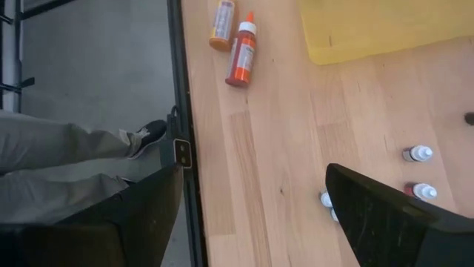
I'm trying to figure out where the reddish bottle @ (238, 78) is compared to the tips of the gripper fingers. Can you give me x, y, z in cm? The axes follow the camera: x right, y forward, z up.

-0.8, 24.2, 9.6

